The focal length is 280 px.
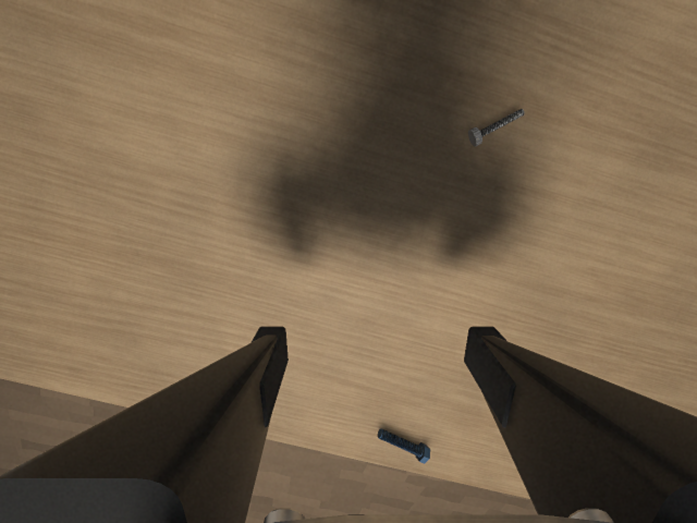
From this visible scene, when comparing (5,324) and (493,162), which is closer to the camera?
(493,162)

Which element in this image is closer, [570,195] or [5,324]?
[570,195]

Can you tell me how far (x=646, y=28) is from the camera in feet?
0.35

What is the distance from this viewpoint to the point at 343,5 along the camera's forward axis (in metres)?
0.11

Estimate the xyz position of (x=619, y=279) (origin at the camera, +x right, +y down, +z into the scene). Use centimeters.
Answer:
(13.6, 0.9, 14.0)

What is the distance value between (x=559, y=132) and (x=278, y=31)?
0.401 ft

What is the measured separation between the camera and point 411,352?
158 millimetres

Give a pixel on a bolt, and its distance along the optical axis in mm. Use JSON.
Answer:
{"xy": [491, 128], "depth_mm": 114}

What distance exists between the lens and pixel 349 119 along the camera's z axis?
0.12 m

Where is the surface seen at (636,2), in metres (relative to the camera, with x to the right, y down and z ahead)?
(0.106, -0.096, 0.103)

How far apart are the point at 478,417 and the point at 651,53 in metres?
0.19

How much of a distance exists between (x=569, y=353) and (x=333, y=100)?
180mm

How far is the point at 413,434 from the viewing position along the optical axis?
18.0 centimetres

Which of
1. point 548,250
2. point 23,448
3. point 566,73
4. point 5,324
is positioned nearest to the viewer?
point 566,73

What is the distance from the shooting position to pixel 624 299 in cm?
14.4

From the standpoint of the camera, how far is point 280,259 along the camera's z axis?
0.465 feet

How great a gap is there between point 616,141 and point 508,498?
155.9cm

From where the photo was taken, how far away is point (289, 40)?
11.0cm
